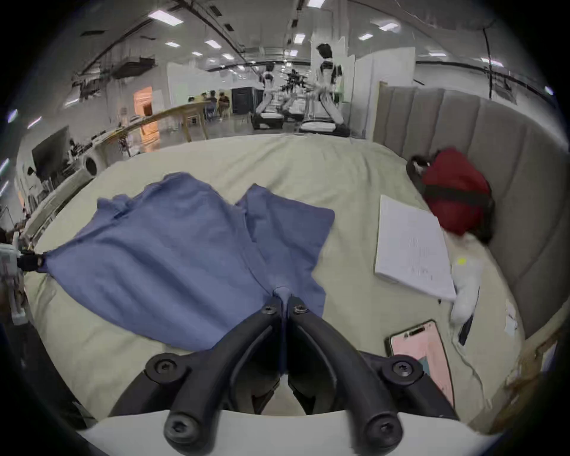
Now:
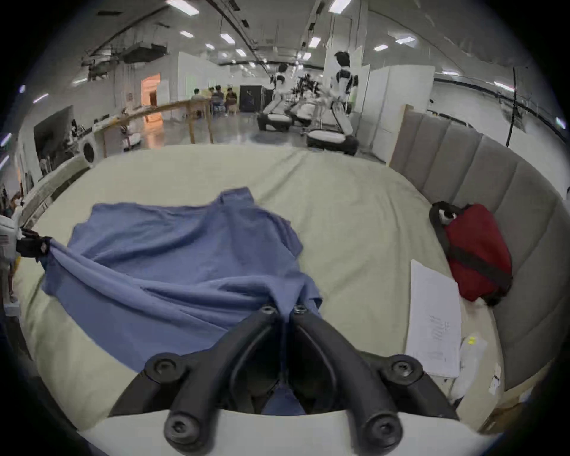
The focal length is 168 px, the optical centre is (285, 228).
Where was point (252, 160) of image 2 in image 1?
[242, 145]
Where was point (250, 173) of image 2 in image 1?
[239, 154]
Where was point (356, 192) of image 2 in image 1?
[332, 157]
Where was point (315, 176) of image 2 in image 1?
[295, 150]
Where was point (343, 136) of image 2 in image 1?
[333, 125]
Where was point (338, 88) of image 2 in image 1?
[323, 79]
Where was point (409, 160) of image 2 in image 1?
[387, 130]
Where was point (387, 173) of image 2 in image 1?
[367, 144]
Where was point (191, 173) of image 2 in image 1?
[190, 160]
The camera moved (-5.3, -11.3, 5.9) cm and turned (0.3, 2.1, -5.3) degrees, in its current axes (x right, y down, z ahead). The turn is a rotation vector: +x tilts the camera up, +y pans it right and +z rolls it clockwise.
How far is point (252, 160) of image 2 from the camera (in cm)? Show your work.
Match in image 1: (242, 145)
Lens distortion: too large to triangulate
Depth ≈ 60.0 cm
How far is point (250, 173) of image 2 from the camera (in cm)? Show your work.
Match in image 1: (239, 154)
Lens distortion: too large to triangulate
Depth ≈ 50.5 cm
